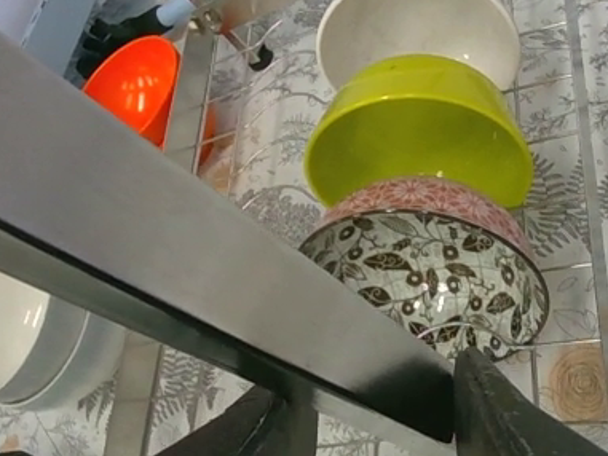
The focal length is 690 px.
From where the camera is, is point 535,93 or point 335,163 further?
point 535,93

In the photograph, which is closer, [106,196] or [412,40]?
[106,196]

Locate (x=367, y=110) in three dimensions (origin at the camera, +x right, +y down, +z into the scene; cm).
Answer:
(3.0, -5.3, 31.9)

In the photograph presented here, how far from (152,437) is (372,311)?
405 millimetres

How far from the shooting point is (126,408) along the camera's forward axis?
0.513 metres

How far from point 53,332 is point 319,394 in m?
0.381

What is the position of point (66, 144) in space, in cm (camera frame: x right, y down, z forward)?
(-2.8, -1.0, 8.6)

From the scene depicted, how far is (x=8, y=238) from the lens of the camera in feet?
0.268

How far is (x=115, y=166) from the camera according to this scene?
0.297 feet

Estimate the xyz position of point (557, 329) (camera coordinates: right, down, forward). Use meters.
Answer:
(0.136, 0.054, 0.355)

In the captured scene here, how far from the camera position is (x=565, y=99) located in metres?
0.418

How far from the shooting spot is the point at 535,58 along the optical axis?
44.5cm

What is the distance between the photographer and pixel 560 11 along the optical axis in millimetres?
451

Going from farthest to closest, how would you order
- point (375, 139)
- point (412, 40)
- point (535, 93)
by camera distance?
point (535, 93), point (412, 40), point (375, 139)

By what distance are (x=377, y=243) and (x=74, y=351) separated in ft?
0.889

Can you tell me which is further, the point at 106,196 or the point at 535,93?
the point at 535,93

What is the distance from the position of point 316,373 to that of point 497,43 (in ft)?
0.969

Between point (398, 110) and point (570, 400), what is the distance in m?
0.170

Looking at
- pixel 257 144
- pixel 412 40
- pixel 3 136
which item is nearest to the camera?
pixel 3 136

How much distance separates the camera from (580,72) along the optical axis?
1.358 ft

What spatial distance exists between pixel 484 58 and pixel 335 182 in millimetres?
109

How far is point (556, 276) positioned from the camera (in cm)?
36.9

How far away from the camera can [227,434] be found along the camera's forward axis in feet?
0.310
